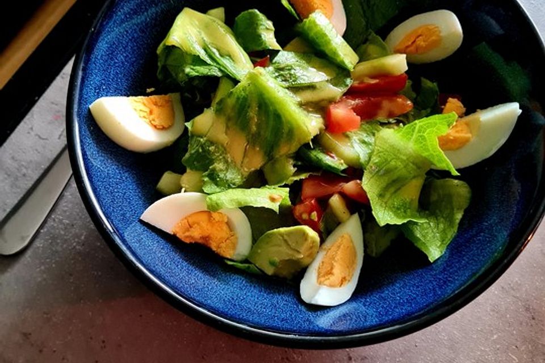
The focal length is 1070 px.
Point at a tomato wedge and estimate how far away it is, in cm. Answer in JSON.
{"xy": [377, 105], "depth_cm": 56.5}
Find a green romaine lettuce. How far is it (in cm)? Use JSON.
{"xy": [247, 132], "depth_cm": 53.2}
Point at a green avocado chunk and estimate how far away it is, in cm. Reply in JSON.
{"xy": [285, 250], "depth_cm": 52.0}
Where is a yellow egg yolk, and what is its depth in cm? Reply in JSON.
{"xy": [208, 232], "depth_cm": 52.4}
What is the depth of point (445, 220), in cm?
54.7
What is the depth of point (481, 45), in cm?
57.4
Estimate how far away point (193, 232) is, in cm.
52.5
